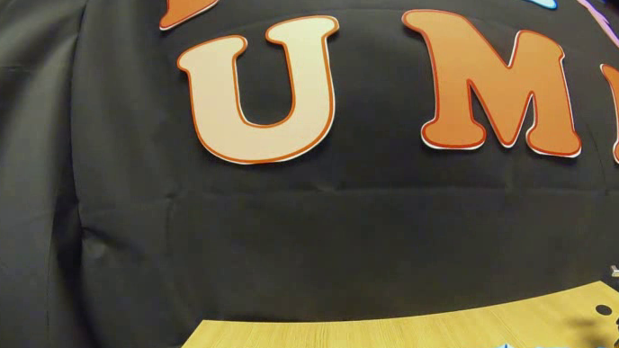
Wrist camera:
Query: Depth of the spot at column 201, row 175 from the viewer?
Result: 54.3 cm
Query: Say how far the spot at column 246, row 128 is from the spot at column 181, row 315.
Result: 49.5 cm
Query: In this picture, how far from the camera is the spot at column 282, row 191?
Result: 51.9 cm
